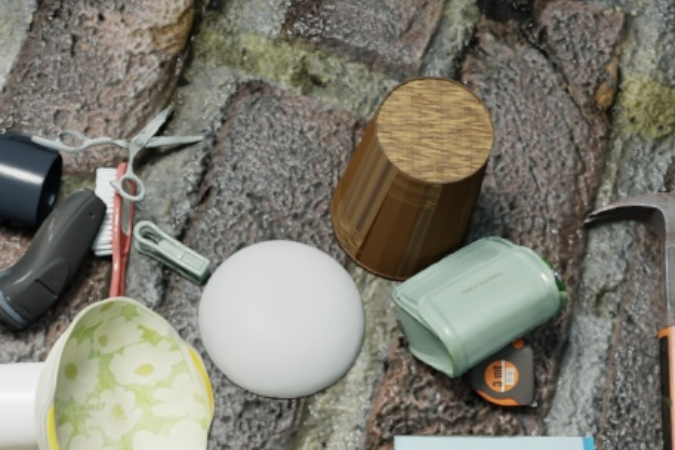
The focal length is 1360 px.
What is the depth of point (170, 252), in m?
1.204
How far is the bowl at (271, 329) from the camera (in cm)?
119.7
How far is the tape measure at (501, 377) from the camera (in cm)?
119.5
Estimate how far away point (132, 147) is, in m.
1.218
